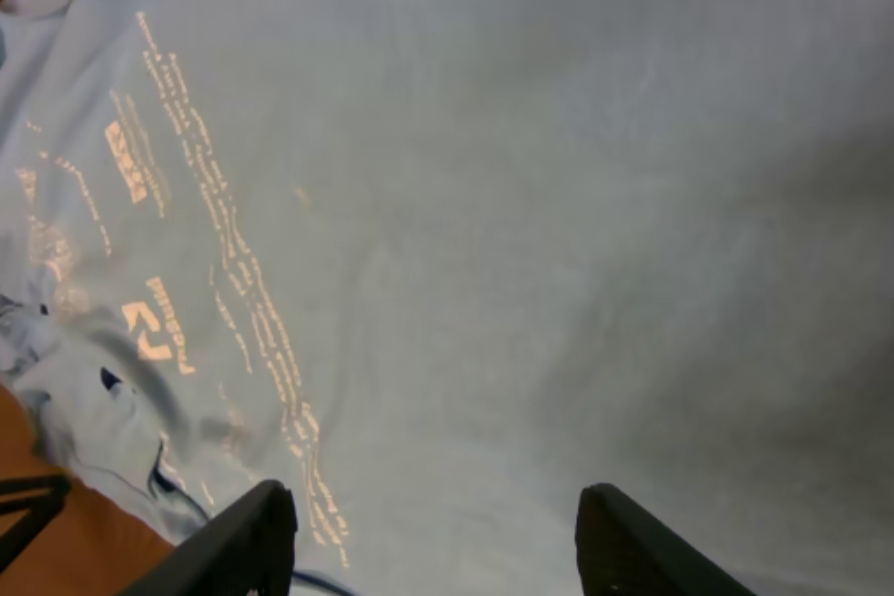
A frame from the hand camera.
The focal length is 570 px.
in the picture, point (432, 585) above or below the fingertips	Below
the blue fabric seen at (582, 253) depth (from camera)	0.15 meters
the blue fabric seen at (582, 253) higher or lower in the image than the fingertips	Higher
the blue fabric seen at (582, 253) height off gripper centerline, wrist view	0.02 meters up
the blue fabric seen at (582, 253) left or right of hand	Right
